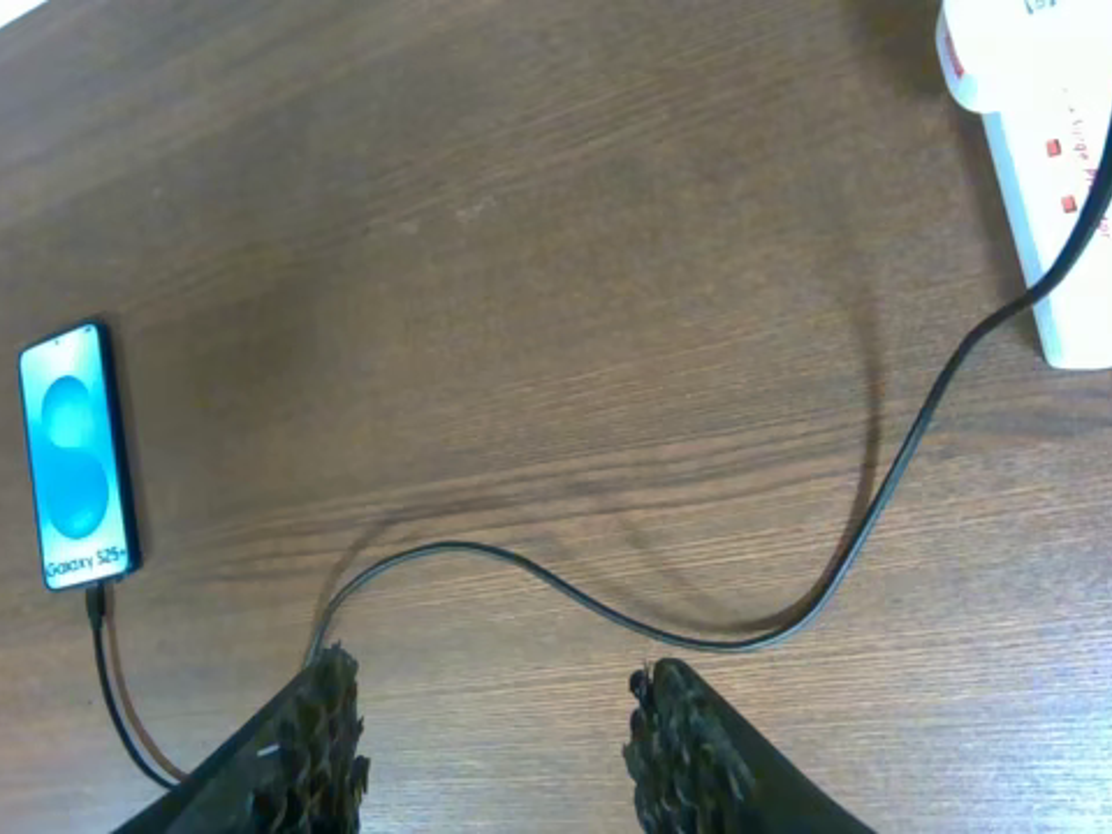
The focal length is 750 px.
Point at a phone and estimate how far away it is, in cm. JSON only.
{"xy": [68, 392], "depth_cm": 47.1}
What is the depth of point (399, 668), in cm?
38.4
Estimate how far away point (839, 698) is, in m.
0.312
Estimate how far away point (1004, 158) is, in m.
0.292
